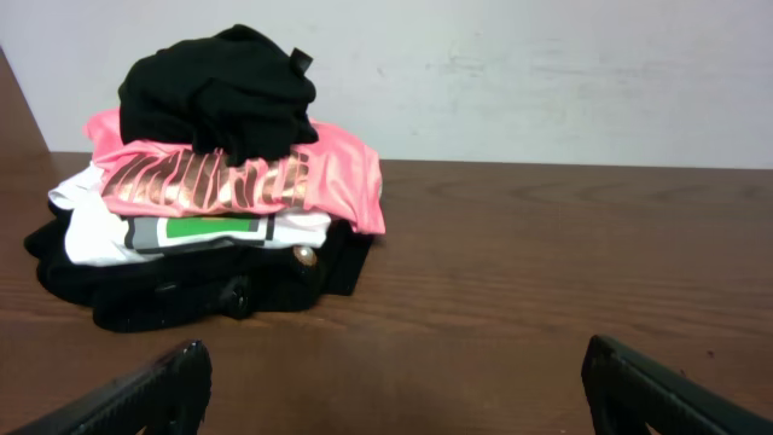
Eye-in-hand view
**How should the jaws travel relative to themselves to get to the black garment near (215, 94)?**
13.0 centimetres left, 2.6 centimetres up, 23.2 centimetres forward

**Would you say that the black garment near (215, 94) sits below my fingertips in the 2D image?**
no

